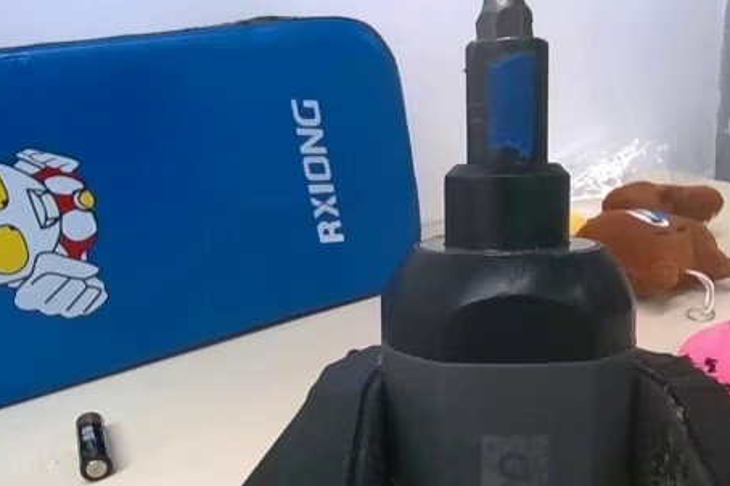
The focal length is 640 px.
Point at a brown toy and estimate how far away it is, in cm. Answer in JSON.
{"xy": [697, 201], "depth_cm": 50.5}
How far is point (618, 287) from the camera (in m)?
0.082
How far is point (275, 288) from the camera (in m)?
0.446
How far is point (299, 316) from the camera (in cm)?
46.6
